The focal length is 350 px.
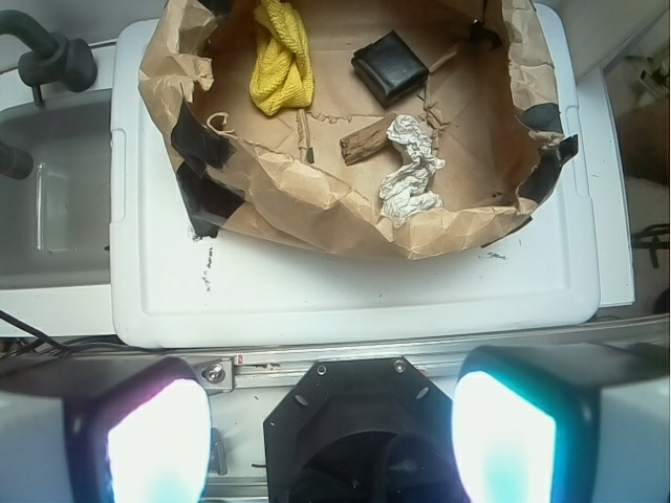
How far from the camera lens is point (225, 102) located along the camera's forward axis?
1.016 ft

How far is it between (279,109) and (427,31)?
0.516 feet

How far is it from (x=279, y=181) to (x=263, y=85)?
148mm

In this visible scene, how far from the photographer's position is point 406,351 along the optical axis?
314mm

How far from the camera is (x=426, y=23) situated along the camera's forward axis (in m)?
0.310

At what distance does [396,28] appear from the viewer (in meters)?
0.310

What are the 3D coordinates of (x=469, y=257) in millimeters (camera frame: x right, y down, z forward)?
(139, 1, 318)

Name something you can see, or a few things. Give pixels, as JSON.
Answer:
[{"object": "yellow cloth", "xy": [283, 57]}, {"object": "paper basin", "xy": [315, 204]}]

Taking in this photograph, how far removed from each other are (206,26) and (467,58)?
0.755 feet

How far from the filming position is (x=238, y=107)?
0.310 meters

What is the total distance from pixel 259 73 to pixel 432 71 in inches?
6.16

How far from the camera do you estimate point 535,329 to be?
0.317 meters

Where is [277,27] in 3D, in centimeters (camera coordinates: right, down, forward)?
(-3.4, -18.8, 27.5)

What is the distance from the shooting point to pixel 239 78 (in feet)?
1.021

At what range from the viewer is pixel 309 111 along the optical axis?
0.312 metres
